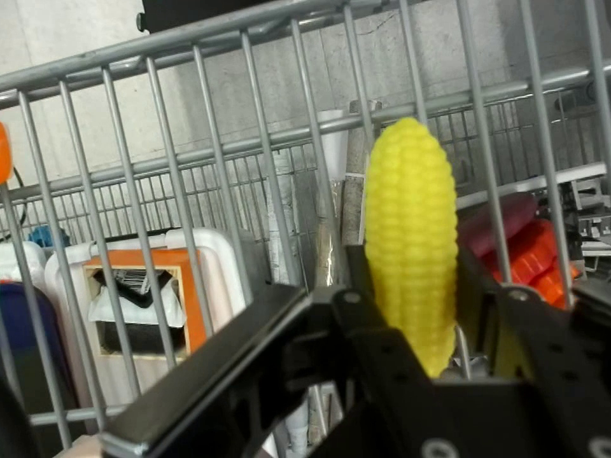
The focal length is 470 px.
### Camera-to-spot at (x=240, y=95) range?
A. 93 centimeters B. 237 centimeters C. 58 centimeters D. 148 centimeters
A. 93 centimeters

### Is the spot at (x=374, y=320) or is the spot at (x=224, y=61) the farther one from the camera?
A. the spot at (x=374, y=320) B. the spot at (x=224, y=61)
B. the spot at (x=224, y=61)

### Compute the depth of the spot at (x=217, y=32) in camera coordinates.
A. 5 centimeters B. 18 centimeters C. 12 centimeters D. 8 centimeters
B. 18 centimeters

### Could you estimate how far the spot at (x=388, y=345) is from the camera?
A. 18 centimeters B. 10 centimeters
B. 10 centimeters

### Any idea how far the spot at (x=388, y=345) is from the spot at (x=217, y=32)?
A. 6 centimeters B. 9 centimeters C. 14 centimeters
C. 14 centimeters

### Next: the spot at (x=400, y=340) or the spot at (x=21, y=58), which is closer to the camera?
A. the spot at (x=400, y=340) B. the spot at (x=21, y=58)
A. the spot at (x=400, y=340)

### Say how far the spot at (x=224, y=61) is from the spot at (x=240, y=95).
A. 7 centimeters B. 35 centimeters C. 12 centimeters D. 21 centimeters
A. 7 centimeters

